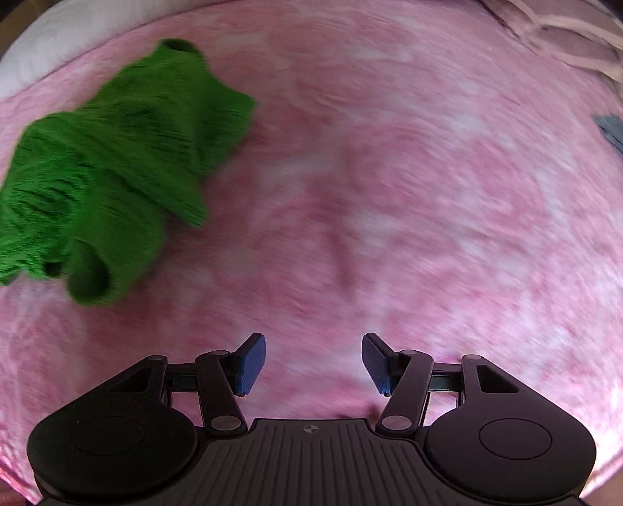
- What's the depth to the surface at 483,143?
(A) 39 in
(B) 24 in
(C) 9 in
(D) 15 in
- C
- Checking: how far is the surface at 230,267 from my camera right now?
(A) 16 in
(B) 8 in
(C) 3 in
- B
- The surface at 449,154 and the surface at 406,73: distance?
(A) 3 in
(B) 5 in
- B
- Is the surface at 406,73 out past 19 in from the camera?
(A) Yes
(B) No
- B
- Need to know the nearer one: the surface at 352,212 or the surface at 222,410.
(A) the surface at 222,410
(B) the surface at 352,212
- A
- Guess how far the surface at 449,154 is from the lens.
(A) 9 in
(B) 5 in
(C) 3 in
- A
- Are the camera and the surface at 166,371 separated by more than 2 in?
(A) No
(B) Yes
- B
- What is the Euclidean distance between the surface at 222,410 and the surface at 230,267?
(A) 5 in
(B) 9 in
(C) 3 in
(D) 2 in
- A
